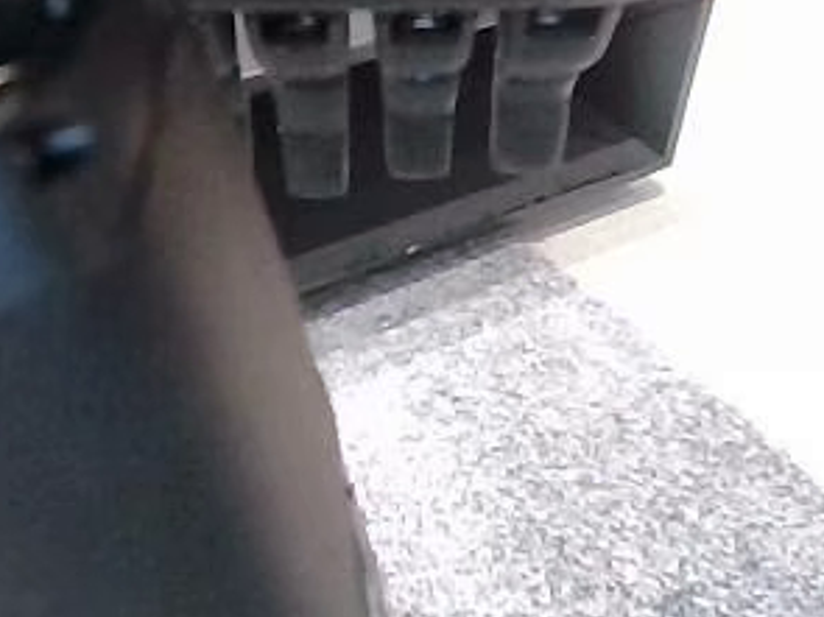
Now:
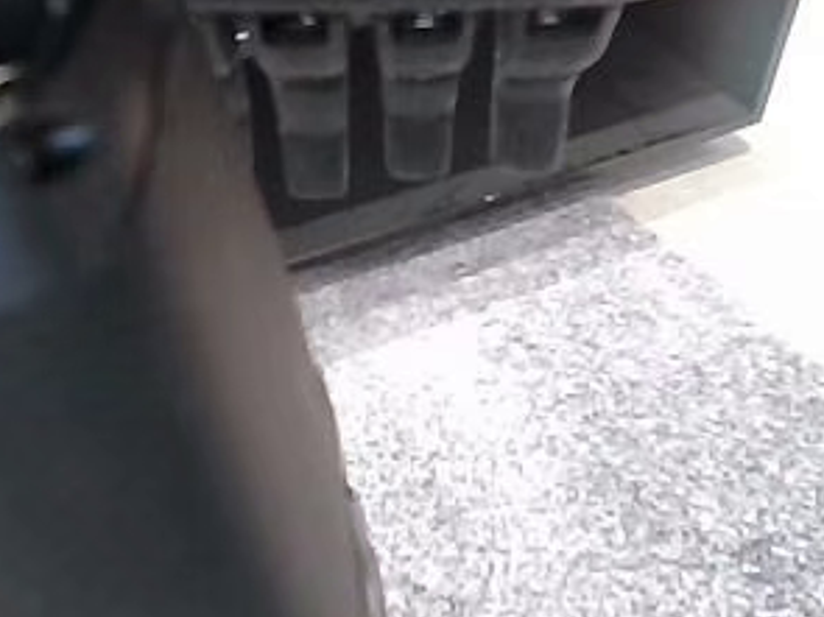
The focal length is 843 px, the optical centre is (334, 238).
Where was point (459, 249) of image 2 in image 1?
[384, 301]
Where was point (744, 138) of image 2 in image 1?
[658, 181]
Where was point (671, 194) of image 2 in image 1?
[589, 238]
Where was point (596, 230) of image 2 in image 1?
[517, 277]
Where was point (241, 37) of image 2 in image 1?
on the gripper
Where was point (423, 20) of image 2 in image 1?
on the gripper
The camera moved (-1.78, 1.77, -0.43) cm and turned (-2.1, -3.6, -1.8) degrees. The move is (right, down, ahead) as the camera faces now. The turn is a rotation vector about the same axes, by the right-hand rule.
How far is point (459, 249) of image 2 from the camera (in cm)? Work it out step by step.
In image 1: (384, 301)
Lens distortion: small
With the camera's turn undone = (384, 301) rotated by (2.1, 3.6, 1.8) degrees = (436, 273)
Shift in y = 273 - 249 = 24 px
Pixels from centre = 273 - 238 = 35 px
Depth = (focal length × move down - pixels from centre × move ahead) / shift = (843 × 1.77 - 35 × (-0.43)) / 24 = (1492.11 - (-15.05)) / 24 = 1507.16 / 24 = 62.8 cm
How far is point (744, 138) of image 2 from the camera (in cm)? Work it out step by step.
In image 1: (658, 181)
Lens distortion: small
With the camera's turn undone = (658, 181) rotated by (2.1, 3.6, 1.8) degrees = (724, 159)
Shift in y = 159 - 138 = 21 px
Pixels from centre = 159 - 238 = -79 px
Depth = (focal length × move down - pixels from centre × move ahead) / shift = (843 × 1.77 - (-79) × (-0.43)) / 21 = (1492.11 - 33.97) / 21 = 1458.14 / 21 = 69.4 cm
